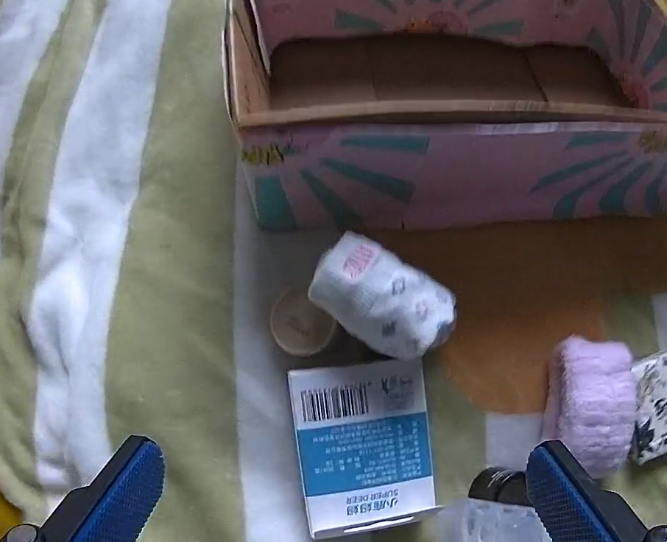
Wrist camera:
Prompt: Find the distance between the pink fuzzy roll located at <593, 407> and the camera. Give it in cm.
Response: 20.6 cm

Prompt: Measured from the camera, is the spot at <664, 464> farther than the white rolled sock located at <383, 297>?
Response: yes

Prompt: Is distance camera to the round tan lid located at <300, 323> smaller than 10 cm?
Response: no

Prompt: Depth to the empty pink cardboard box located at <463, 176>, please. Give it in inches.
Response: 9.1 in

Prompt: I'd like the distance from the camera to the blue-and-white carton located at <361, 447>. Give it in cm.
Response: 20.3 cm

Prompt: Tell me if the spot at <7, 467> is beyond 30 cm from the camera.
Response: no

